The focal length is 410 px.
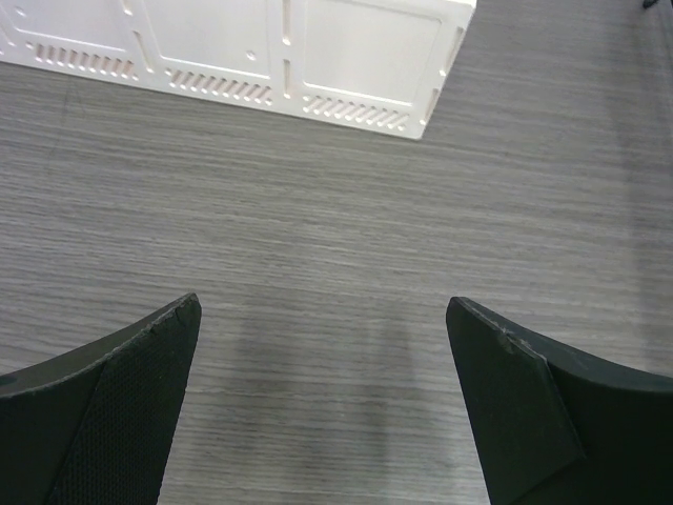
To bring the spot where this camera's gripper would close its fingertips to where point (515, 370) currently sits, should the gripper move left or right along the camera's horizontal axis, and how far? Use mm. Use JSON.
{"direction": "right", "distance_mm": 46}

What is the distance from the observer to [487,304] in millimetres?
212

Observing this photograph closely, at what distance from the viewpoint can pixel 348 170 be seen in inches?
9.43

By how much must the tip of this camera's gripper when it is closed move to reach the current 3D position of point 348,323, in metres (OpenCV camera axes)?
(0.009, 0.015, 0.052)

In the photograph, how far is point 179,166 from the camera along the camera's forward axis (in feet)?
0.757

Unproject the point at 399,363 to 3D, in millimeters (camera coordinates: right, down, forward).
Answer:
(29, 51, 195)

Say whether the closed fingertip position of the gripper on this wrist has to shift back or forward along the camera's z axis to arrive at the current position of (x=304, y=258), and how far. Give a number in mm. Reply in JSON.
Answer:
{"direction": "forward", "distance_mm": 65}

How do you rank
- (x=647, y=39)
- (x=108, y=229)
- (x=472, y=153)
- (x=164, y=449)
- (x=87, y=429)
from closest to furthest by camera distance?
(x=87, y=429) → (x=164, y=449) → (x=108, y=229) → (x=472, y=153) → (x=647, y=39)

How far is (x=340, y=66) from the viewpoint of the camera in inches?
8.50

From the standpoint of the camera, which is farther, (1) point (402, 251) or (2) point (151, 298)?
(1) point (402, 251)

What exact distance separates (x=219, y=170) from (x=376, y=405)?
5.90 inches

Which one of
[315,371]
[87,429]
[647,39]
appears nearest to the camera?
[87,429]

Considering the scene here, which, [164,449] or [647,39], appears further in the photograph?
[647,39]

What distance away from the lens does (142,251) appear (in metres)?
0.208

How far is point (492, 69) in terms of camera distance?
0.287m

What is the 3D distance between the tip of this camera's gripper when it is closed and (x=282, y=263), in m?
0.069

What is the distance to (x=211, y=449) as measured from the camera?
173mm

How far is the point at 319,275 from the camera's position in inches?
8.30

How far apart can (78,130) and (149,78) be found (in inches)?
2.00

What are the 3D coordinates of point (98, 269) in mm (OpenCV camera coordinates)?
(-118, 7, 202)

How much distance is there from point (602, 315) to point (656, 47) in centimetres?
24.0

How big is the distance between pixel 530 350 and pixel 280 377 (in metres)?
0.123

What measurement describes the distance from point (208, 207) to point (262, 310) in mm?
65

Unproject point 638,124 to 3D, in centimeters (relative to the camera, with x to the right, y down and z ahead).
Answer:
(20.5, -8.9, 27.8)

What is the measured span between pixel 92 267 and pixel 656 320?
11.52 inches

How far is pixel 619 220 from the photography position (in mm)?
242

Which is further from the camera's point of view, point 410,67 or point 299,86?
point 299,86
